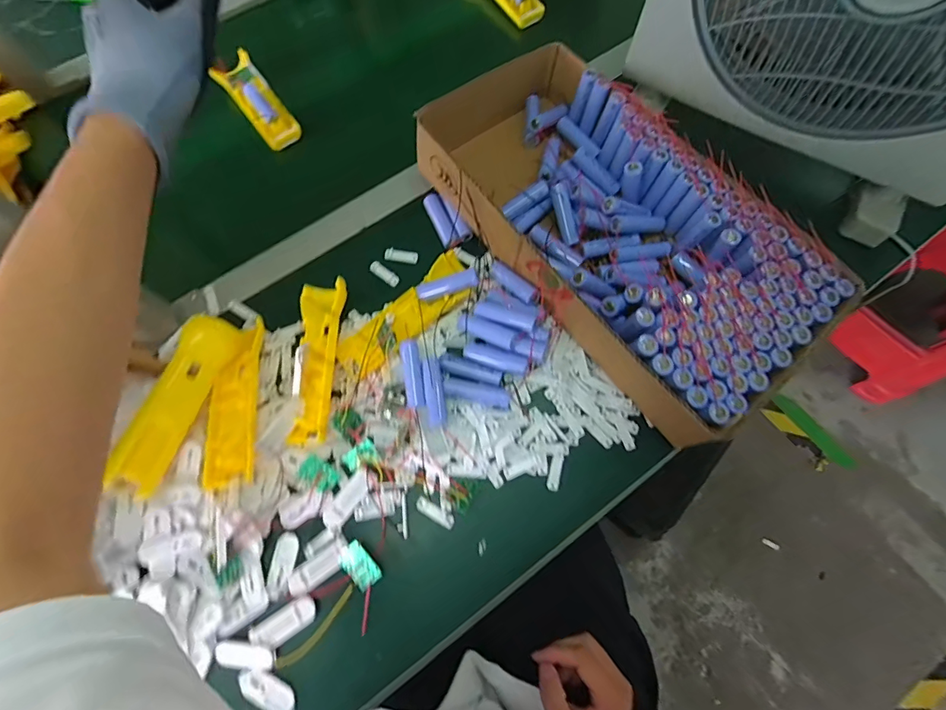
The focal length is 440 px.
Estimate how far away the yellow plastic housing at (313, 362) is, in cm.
44.2
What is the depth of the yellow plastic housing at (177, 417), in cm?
40.3
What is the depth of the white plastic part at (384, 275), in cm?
50.0
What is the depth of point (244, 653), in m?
0.373
